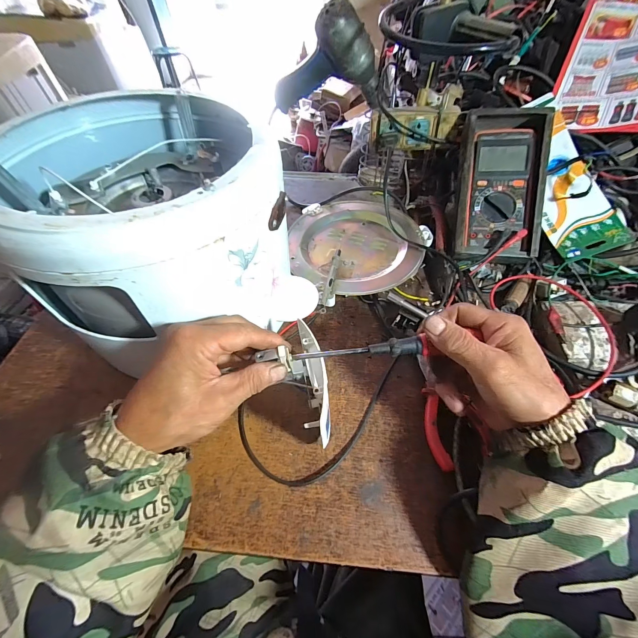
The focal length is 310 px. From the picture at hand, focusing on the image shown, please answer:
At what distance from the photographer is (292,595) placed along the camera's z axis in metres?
0.475

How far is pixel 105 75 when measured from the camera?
174.8 centimetres

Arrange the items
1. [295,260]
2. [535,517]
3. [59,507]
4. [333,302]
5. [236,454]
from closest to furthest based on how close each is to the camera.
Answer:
[59,507] → [535,517] → [236,454] → [333,302] → [295,260]

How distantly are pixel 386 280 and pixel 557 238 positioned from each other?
255 millimetres

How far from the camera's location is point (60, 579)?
0.624ft

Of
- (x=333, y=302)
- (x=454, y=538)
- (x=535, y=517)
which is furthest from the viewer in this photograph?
(x=333, y=302)

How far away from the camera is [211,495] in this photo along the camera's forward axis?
28.5 centimetres

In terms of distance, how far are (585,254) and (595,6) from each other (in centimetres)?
43.6

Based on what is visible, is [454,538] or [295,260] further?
[295,260]

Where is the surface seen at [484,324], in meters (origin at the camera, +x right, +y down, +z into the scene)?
(0.140, 0.005, 0.262)

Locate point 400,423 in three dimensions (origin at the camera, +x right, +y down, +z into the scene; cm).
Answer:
(8.8, 11.2, 32.9)

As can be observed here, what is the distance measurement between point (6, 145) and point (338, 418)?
1.308 ft

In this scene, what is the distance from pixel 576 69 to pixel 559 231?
0.291 metres

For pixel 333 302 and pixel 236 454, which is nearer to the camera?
pixel 236 454

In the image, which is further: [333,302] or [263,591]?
[263,591]

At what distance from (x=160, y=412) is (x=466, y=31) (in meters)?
0.550

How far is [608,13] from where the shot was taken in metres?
0.492

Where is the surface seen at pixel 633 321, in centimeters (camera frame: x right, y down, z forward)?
(35.6, 0.3, 34.8)

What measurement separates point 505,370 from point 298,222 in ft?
1.241

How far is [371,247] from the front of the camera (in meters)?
0.472

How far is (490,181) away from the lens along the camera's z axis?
43.7 cm

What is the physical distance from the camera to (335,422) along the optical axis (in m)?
0.328

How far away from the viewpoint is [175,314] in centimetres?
26.0
